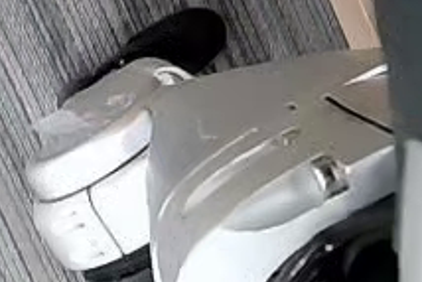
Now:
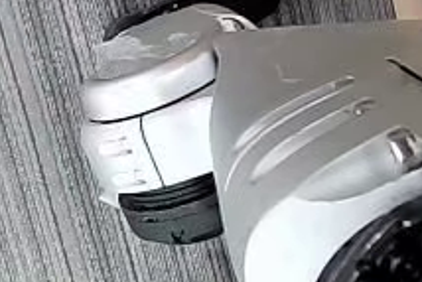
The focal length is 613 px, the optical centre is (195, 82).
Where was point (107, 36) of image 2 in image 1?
[57, 104]
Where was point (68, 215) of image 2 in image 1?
out of view
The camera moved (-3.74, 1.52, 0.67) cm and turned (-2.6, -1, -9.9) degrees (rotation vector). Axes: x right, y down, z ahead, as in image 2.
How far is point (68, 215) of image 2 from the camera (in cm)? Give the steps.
Same point in image 1: out of view, so can't triangulate
Estimated depth: about 61.7 cm
